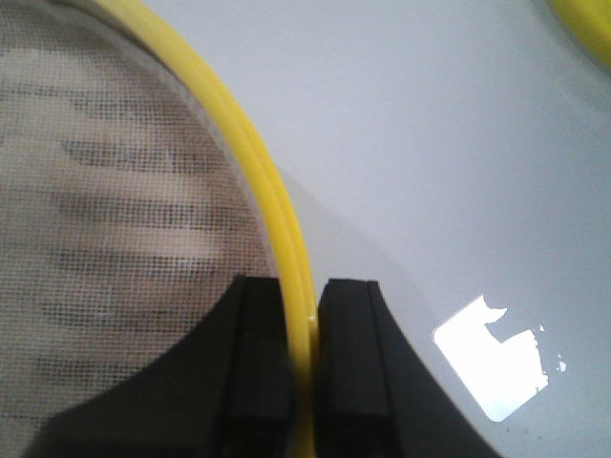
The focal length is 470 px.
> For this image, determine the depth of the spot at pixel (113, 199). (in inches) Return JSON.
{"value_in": 6.8}
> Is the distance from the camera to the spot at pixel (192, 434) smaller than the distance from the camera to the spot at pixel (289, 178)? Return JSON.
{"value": true}
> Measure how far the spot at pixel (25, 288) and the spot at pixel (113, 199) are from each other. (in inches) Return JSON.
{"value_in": 1.7}
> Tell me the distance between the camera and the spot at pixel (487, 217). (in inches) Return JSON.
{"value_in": 9.2}
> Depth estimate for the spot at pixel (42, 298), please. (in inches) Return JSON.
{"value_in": 6.6}
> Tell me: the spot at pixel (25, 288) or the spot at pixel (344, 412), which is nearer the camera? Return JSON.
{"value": "spot at pixel (344, 412)"}
